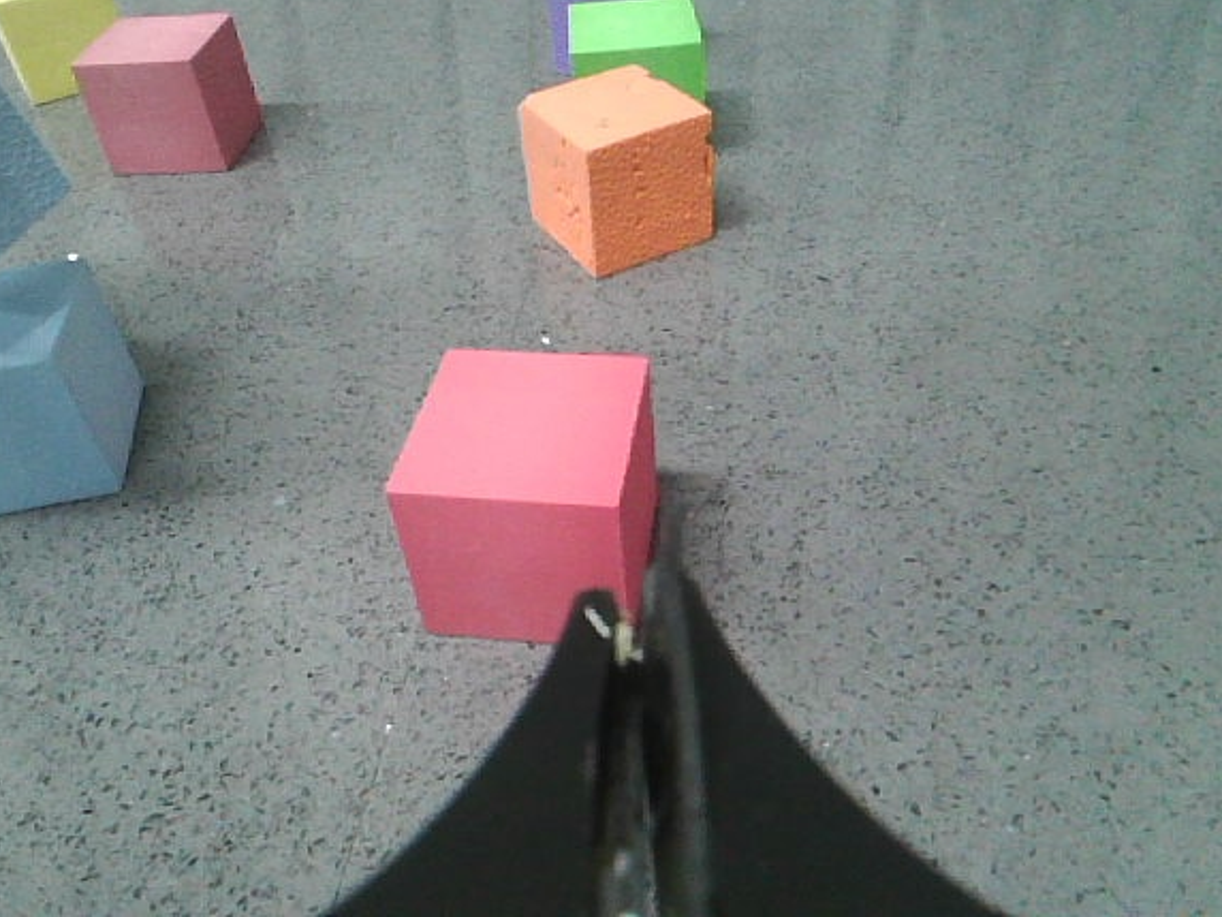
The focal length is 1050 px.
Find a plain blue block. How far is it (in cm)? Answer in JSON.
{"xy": [39, 372], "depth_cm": 33.0}
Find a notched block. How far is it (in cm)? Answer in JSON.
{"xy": [618, 152], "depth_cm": 41.5}
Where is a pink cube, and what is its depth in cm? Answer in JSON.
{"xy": [524, 484], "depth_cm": 27.0}
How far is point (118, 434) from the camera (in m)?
0.371
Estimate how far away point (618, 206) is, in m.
0.430
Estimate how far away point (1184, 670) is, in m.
0.284
